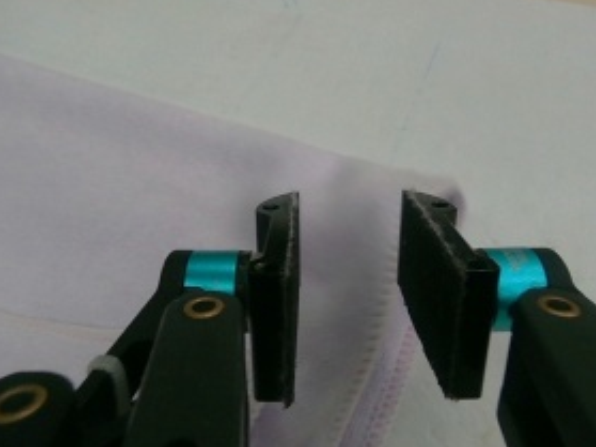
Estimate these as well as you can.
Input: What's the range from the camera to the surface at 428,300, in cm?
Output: The camera is 8.8 centimetres from the surface at 428,300.
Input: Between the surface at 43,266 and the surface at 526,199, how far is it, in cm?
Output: About 17.7 centimetres apart.
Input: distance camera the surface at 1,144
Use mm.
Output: Somewhere near 207 millimetres.
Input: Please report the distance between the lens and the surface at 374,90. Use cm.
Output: It's about 20.2 centimetres away.
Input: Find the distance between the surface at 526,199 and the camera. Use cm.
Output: About 16.6 centimetres.
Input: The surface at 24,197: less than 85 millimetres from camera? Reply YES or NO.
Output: NO
